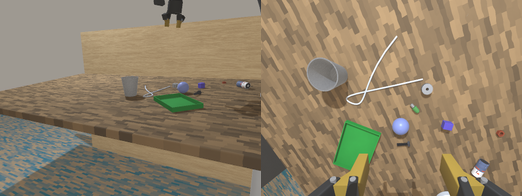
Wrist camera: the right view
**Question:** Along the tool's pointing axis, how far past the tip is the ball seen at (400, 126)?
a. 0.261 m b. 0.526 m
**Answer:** a

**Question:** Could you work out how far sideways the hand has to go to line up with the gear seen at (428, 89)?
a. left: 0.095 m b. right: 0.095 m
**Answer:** b

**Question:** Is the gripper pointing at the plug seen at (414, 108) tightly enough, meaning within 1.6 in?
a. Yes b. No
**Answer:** b

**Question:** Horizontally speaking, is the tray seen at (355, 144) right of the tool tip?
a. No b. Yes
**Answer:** a

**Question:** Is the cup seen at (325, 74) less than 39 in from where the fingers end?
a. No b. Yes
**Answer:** b

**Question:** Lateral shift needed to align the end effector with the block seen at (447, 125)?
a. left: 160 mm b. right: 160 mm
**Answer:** b

